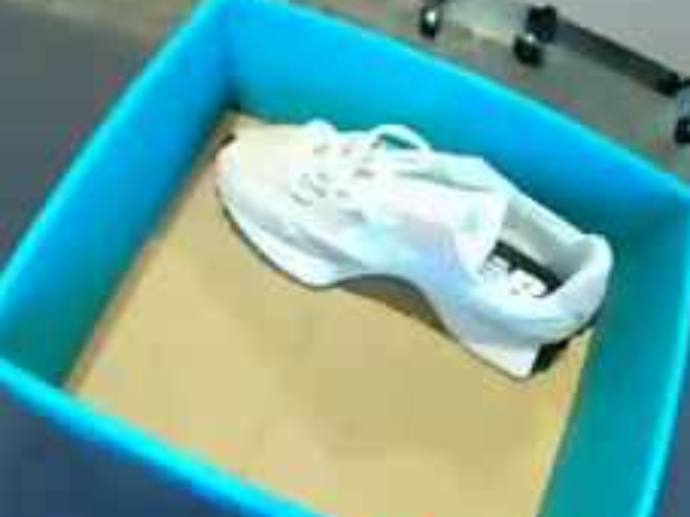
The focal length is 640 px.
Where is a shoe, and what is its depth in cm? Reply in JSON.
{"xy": [411, 229], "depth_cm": 38.4}
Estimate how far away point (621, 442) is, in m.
0.370
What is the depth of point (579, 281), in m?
0.381
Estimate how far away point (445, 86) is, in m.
0.406
